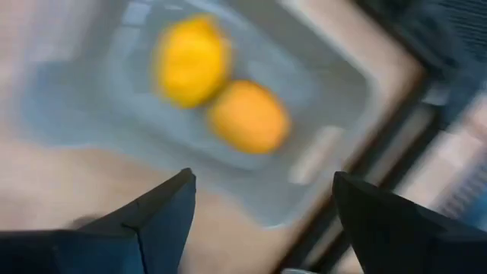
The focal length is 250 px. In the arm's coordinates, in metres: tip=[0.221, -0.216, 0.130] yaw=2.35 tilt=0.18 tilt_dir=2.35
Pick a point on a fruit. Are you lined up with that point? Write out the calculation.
Fruit: at (249, 121)
Going straight down, the gripper lands at: (239, 123)
Offset right in the picture: about 0.008 m
Offset up in the picture: about 0.001 m
Picture right, in the arm's axes = (cos(yaw), sin(yaw)) = (cos(2.35), sin(2.35)) = (-0.703, 0.711)
Picture up, in the arm's axes = (-sin(yaw), cos(yaw)) = (-0.711, -0.703)
Move = offset right * picture right + offset up * picture up = 0.008 * (-0.703, 0.711) + 0.001 * (-0.711, -0.703) = (-0.006, 0.005) m
New position = tip + move = (0.221, -0.216) + (-0.006, 0.005) = (0.215, -0.211) m
Length of the move = sqrt((-0.006)^2 + 0.005^2) = 0.008 m
Lined up (within 0.02 m)? 0.008 < 0.02, so yes
